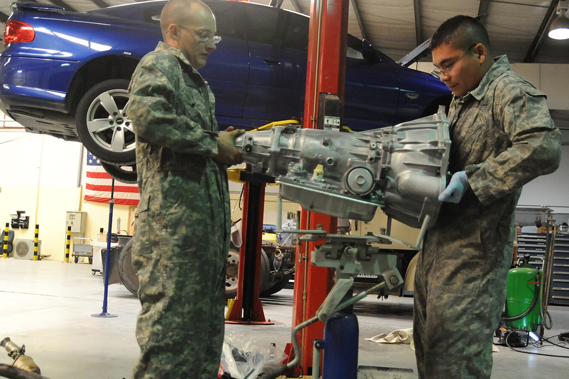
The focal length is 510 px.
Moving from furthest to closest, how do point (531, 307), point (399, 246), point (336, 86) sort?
1. point (399, 246)
2. point (531, 307)
3. point (336, 86)

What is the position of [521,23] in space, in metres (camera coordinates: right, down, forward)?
(4.26, -2.97, 8.93)

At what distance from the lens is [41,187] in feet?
54.1

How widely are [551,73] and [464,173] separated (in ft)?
30.8

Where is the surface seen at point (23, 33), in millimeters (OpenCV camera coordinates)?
(-1877, -1126, 3916)

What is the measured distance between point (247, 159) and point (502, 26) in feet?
29.5

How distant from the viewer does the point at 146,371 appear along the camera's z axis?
5.29 ft

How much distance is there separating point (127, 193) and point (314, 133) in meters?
14.4

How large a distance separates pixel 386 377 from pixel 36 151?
16361 mm

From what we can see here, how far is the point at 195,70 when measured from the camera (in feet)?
6.29

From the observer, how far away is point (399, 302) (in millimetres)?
8446

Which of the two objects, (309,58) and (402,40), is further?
(402,40)

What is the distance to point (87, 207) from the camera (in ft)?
52.1

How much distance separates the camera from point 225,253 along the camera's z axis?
188cm

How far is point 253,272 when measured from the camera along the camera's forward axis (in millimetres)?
5250

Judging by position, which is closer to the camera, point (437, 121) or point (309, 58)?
point (437, 121)

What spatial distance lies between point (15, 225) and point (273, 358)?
15352mm

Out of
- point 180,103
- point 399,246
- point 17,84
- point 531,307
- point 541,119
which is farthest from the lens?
point 399,246

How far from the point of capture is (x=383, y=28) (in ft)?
32.1

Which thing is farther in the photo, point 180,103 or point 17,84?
point 17,84

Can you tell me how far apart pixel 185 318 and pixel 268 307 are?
18.1ft

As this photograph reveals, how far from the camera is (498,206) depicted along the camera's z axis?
1.61 m

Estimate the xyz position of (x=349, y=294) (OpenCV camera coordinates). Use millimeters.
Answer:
(200, 322, 1531)
